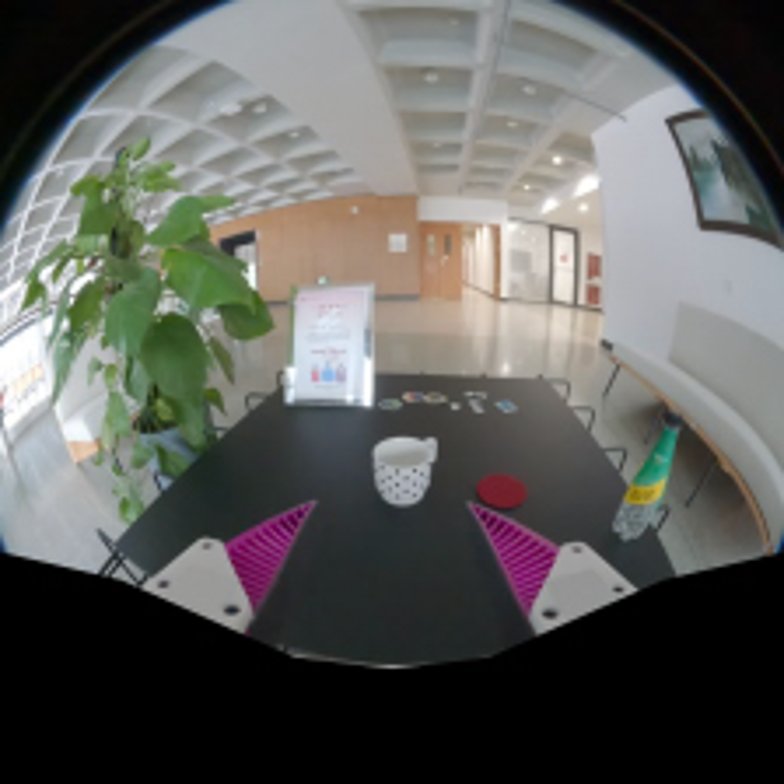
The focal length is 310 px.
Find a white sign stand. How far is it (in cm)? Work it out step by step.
Location: (334, 344)
Opposite edges: (329, 288), (329, 400)
Size in the image = 400 - 288 = 112 px
Actual size ≈ 30.9 cm
Distance = focal length × actual size / size in the image = 310 × 30.9 / 112 = 85.5 cm
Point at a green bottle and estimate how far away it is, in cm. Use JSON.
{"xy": [645, 481], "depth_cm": 29.3}
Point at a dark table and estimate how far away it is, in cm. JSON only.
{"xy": [351, 579], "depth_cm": 32.5}
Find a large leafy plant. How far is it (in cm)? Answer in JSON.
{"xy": [141, 299], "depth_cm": 37.7}
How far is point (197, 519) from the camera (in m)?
0.39
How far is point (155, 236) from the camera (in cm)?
45.3
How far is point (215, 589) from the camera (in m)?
0.06
